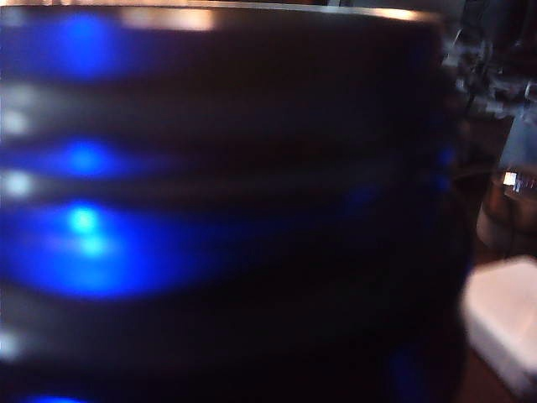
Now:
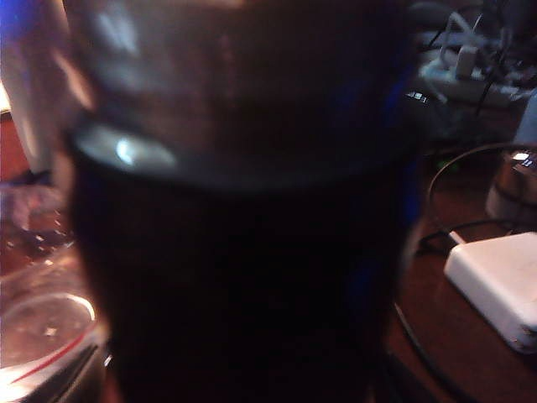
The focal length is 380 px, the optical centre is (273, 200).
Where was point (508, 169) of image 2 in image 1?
[499, 194]
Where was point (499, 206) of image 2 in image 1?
[492, 233]
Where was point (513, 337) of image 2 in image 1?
[514, 382]
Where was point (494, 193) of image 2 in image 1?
[486, 219]
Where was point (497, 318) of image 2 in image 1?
[495, 360]
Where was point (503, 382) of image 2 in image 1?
out of view
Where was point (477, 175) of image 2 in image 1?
[465, 194]
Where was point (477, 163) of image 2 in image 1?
[465, 182]
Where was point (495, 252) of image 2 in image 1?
[490, 286]
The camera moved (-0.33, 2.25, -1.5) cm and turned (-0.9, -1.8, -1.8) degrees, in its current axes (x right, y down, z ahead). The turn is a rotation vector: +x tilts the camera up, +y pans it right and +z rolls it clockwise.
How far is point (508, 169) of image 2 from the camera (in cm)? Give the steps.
Match in image 1: (499, 194)
Lens distortion: small
Corrected for the turn = (499, 194) rotated by (0.9, 1.8, 1.8) degrees = (516, 195)
Disparity in y = 195 - 169 = 26 px
Pixels from centre = 195 - 200 = -5 px
Depth = (focal length * move down - pixels from centre * move ahead) / disparity = (380 * 2.25 - (-5) * (-1.5)) / 26 = (855 - 7.5) / 26 = 847.5 / 26 = 32.6 cm
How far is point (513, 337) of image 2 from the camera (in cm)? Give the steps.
Match in image 1: (514, 382)
Lens distortion: small
Corrected for the turn = (514, 382) rotated by (0.9, 1.8, 1.8) degrees = (523, 386)
Disparity in y = 386 - 337 = 49 px
Pixels from centre = 386 - 200 = 186 px
Depth = (focal length * move down - pixels from centre * move ahead) / disparity = (380 * 2.25 - 186 * (-1.5)) / 49 = (855 - (-279)) / 49 = 1134 / 49 = 23.1 cm
